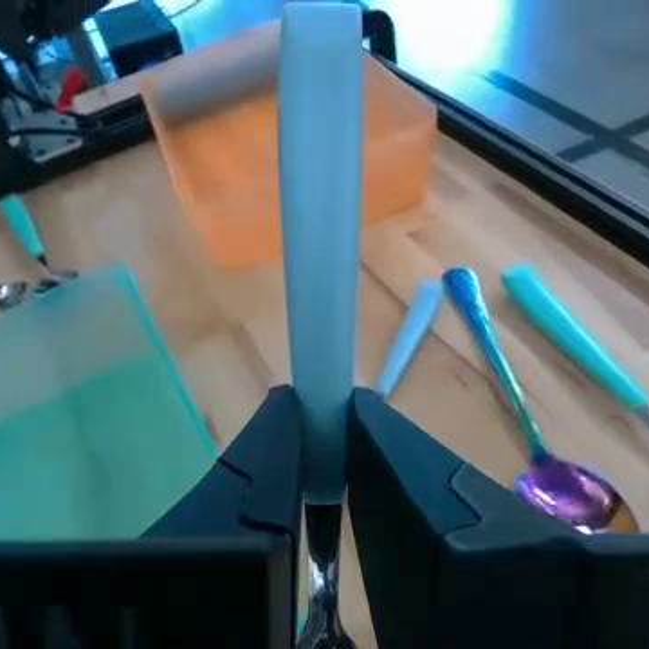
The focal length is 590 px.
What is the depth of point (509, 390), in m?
0.309
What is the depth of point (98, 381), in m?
0.380
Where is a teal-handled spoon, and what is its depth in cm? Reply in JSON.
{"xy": [561, 487], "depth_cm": 25.3}
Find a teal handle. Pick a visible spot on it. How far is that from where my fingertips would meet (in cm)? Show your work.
Where the fingertips would meet: pixel (338, 423), depth ≈ 10.9 cm
Teal handle: pixel (532, 298), depth ≈ 33.7 cm
Ahead = object depth - fingertip depth = 33.7 - 10.9 = 22.8 cm
Right of the fingertips ≈ 13.4 cm
Down from the fingertips ≈ -3.3 cm
Total distance = sqrt(ahead^2 + right^2 + down^2) = sqrt(22.8^2 + 13.4^2 + (-3.3)^2) = 26.7 cm
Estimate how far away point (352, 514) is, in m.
0.093
